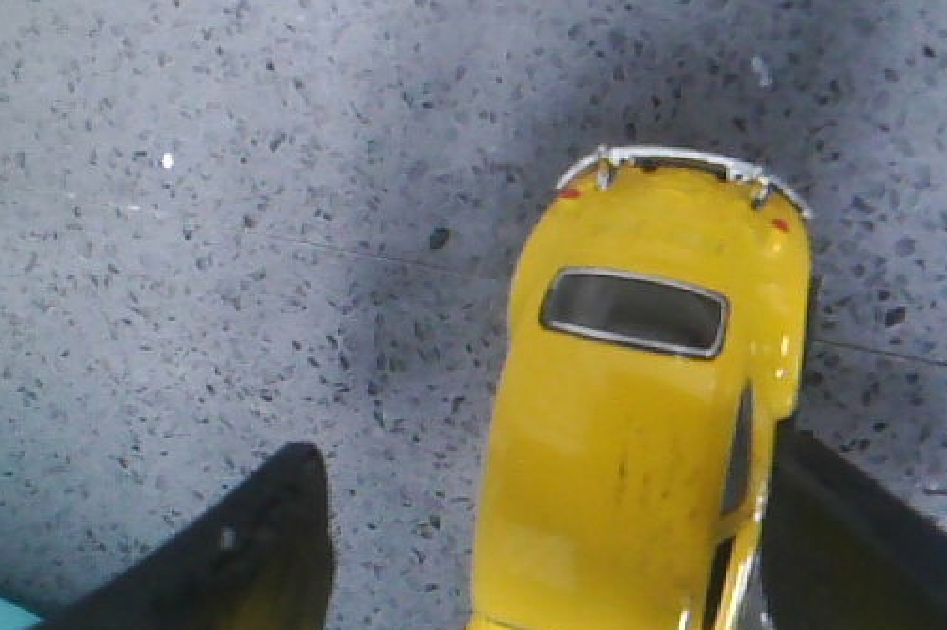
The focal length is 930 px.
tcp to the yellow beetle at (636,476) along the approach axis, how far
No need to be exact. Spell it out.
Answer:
Seven millimetres
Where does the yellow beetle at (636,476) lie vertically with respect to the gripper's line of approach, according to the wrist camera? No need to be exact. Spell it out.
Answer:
Up by six millimetres
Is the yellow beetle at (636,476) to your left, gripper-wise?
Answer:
No
